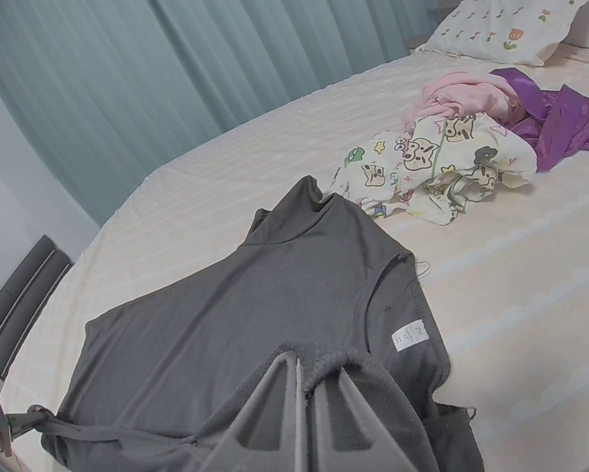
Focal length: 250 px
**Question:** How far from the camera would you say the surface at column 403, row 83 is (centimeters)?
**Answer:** 68.5cm

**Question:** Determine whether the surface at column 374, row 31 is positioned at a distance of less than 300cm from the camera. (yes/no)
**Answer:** Yes

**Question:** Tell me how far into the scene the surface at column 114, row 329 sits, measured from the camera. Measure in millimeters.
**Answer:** 398mm

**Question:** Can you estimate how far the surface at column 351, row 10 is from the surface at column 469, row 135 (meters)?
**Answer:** 1.396m

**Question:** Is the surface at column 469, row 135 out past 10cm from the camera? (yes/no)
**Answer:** Yes

